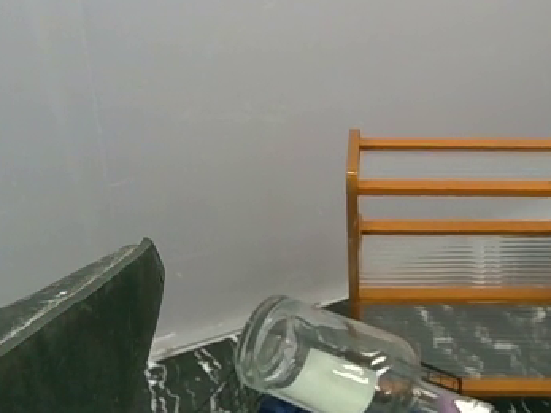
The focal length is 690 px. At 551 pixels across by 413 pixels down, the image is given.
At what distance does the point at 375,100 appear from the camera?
2.816 feet

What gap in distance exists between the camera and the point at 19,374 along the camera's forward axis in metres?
0.10

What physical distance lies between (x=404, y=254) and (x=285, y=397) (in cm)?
23.0

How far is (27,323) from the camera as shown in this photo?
0.10 meters

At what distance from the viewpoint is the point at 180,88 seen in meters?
0.76

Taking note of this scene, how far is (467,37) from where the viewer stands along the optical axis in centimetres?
85.6

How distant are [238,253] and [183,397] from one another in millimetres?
185

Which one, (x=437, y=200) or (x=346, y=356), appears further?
(x=437, y=200)

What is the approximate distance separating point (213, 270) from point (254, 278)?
0.06 m

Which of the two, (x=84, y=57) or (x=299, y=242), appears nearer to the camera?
(x=84, y=57)

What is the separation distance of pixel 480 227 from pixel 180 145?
1.185 feet

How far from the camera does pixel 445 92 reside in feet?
2.91

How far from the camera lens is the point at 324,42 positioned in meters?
0.79

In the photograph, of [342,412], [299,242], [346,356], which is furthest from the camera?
[299,242]

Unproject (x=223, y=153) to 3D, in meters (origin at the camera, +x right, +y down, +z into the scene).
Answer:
(-0.058, -0.063, 0.821)

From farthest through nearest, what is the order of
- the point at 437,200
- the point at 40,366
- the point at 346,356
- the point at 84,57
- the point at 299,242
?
the point at 299,242, the point at 437,200, the point at 84,57, the point at 346,356, the point at 40,366

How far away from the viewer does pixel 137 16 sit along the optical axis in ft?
2.33

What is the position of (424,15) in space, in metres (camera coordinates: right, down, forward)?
(0.183, -0.235, 0.818)

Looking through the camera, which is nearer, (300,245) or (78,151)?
(78,151)

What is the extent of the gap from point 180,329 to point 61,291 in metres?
0.82

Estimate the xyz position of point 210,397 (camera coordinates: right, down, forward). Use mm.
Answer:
(-73, 223, 832)

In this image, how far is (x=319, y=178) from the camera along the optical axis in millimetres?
884

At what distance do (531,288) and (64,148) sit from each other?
51.5 cm
